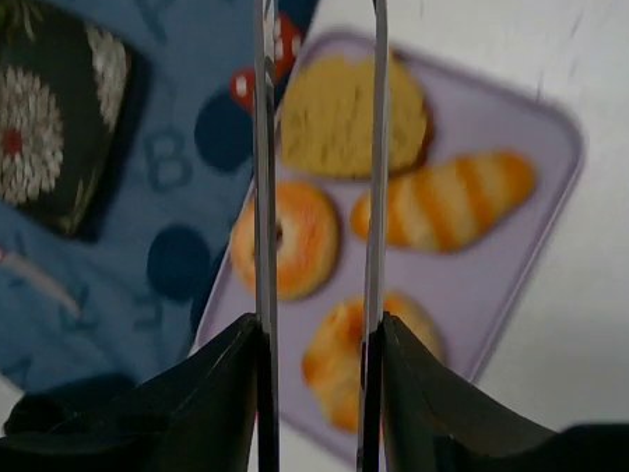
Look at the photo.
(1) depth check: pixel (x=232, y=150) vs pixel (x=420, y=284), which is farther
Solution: pixel (x=232, y=150)
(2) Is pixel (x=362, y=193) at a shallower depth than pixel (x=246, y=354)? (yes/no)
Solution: no
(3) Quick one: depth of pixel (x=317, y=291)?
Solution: 17.2 inches
